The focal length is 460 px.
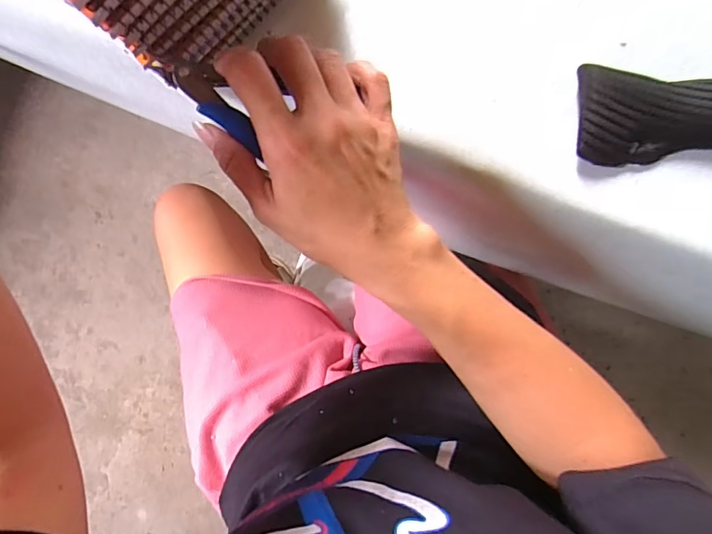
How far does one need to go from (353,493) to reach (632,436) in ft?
0.518

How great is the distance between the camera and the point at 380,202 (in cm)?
23.7

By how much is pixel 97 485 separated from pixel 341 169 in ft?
3.843

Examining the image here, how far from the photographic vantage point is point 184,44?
25.1 cm

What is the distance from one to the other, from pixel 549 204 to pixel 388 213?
0.415ft

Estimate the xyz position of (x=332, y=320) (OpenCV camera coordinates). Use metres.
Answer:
(-0.026, 0.057, 0.495)

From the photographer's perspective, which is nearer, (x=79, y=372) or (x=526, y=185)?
(x=526, y=185)

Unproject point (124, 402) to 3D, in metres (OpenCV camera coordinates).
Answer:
(-0.545, 0.317, 1.075)

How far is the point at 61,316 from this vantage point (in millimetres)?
1073

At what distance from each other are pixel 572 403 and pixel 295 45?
23.3 cm

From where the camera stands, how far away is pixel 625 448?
254 millimetres

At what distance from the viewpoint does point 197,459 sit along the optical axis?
1.433 ft

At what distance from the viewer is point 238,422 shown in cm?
42.4

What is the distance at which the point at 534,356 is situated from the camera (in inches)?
9.98

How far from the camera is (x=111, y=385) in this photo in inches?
42.40

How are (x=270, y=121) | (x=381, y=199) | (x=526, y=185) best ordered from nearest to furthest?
1. (x=270, y=121)
2. (x=381, y=199)
3. (x=526, y=185)

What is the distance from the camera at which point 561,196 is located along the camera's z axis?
0.980 ft

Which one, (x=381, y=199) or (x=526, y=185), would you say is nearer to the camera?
(x=381, y=199)

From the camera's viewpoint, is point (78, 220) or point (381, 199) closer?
point (381, 199)

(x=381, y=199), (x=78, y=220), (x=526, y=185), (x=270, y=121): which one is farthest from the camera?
(x=78, y=220)

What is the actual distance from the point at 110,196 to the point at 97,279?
7.78 inches

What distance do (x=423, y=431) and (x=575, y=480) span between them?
10.1 centimetres

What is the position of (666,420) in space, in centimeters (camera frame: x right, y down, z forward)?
(78.4, 38.8, 119.6)
